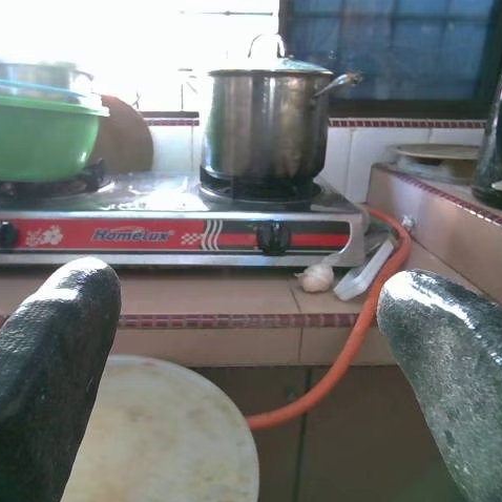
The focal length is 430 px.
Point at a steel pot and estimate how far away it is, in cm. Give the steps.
Pixel: (276, 139)
Opposite edges: (207, 91), (326, 142)
Apparent size = √((326 − 207)² + (142 − 91)²) = 129 px
Actual size ≈ 21.0 cm
Depth = focal length × actual size / apparent size = 430 × 21.0 / 129 = 70.0 cm
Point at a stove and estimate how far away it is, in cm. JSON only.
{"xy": [158, 220], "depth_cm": 60.8}
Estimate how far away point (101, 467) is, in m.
0.383
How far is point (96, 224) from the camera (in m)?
0.603
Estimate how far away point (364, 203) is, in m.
1.020
